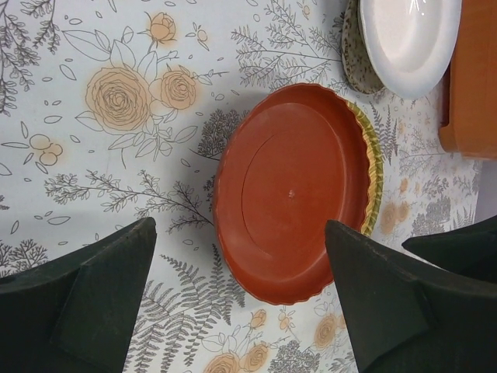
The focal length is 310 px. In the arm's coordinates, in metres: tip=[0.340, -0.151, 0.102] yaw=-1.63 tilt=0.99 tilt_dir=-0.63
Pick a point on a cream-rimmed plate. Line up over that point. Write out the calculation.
Cream-rimmed plate: pixel (409, 35)
Spot straight below the gripper: (165, 205)
Offset right in the picture ~ 0.285 m
Offset up in the picture ~ 0.175 m
Picture right, in the arm's axes = (cos(yaw), sin(yaw)) = (cos(-1.63), sin(-1.63)) = (-0.059, -0.998)
Picture up, in the arm's axes = (-sin(yaw), cos(yaw)) = (0.998, -0.059)
Move = offset right * picture right + offset up * picture up = 0.285 * (-0.059, -0.998) + 0.175 * (0.998, -0.059) = (0.158, -0.295) m
Goal = tip + move = (0.340, -0.151) + (0.158, -0.295) = (0.498, -0.446) m
Length of the move = sqrt(0.158**2 + (-0.295)**2) = 0.335 m
Lined up before the move (within 0.02 m)? 0.335 >= 0.02, so no
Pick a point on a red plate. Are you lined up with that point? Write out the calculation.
Red plate: pixel (292, 172)
Spot straight below the gripper: (165, 205)
Offset right in the picture ~ 0.097 m
Offset up in the picture ~ 0.021 m
Picture right, in the arm's axes = (cos(yaw), sin(yaw)) = (cos(-1.63), sin(-1.63)) = (-0.059, -0.998)
Picture up, in the arm's axes = (-sin(yaw), cos(yaw)) = (0.998, -0.059)
Move = offset right * picture right + offset up * picture up = 0.097 * (-0.059, -0.998) + 0.021 * (0.998, -0.059) = (0.015, -0.098) m
Goal = tip + move = (0.340, -0.151) + (0.015, -0.098) = (0.355, -0.249) m
Length of the move = sqrt(0.015**2 + (-0.098)**2) = 0.099 m
Lined up (within 0.02 m)? 0.099 >= 0.02, so no
